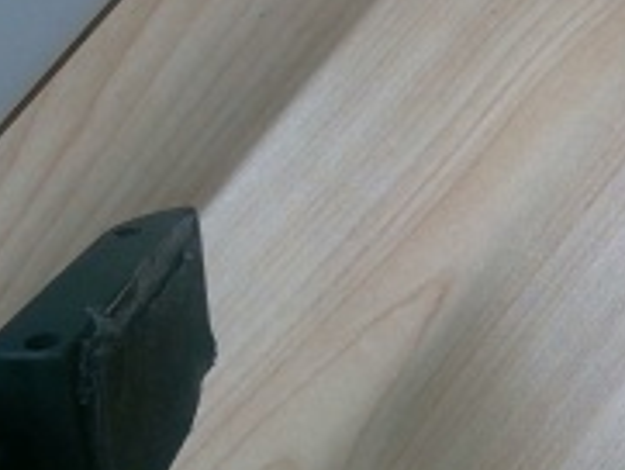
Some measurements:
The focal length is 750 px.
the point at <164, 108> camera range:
16.9 centimetres.
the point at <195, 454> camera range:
15.4 centimetres.
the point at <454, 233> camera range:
15.7 centimetres.
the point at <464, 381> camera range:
15.1 centimetres.
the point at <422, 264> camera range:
15.7 centimetres.
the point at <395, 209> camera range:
16.0 centimetres.
